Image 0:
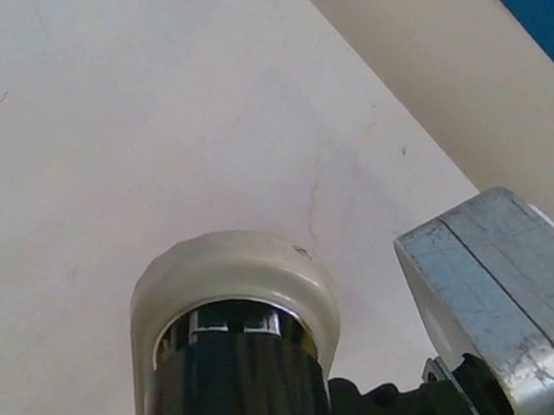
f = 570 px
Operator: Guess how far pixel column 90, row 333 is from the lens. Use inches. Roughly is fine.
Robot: roughly 12in
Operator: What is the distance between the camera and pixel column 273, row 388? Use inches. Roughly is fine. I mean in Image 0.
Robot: roughly 3in
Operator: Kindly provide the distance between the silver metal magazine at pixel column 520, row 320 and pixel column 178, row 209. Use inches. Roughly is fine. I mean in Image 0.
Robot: roughly 13in
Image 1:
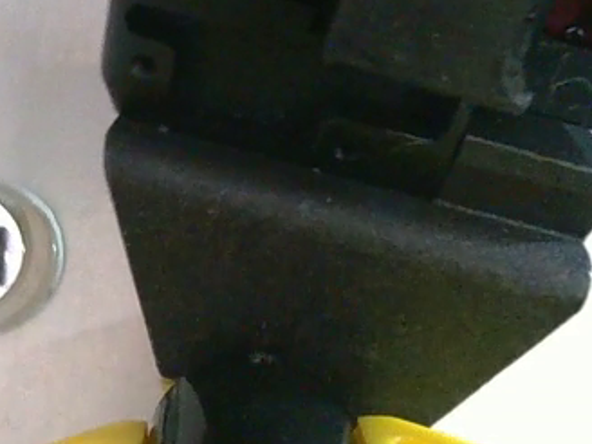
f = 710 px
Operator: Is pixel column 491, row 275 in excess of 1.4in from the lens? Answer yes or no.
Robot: yes
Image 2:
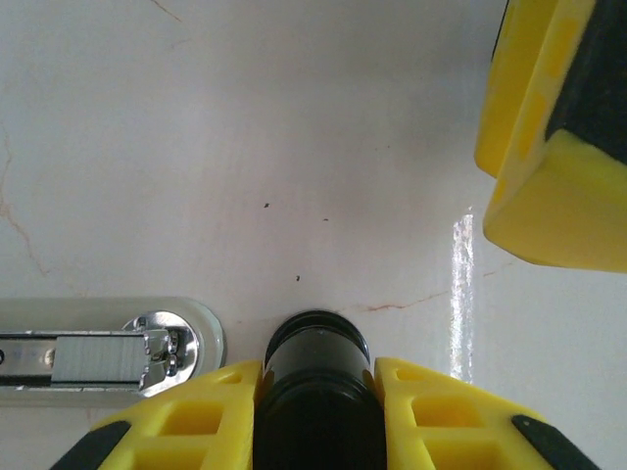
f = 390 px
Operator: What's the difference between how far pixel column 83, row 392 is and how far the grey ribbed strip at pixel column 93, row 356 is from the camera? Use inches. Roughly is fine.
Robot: roughly 1in
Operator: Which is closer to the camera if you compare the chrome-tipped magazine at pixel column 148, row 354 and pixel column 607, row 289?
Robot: the chrome-tipped magazine at pixel column 148, row 354
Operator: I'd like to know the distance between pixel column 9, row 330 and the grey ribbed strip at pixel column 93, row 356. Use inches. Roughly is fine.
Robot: roughly 2in
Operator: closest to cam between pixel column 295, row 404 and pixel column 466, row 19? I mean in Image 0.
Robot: pixel column 295, row 404
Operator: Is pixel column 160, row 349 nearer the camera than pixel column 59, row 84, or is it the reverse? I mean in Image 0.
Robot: pixel column 160, row 349
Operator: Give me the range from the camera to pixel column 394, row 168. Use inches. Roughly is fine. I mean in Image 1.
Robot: roughly 3in
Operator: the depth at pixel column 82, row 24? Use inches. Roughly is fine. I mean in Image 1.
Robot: roughly 7in
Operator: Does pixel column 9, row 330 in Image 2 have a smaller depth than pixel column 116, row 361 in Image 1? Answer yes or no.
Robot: yes
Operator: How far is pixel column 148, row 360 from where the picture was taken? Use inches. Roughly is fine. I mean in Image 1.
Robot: roughly 7in
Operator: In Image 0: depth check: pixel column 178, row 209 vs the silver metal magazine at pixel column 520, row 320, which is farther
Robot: pixel column 178, row 209
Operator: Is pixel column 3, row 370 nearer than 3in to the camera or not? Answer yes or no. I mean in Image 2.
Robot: no
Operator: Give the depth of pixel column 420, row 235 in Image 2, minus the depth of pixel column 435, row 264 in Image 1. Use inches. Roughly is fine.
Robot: 3in
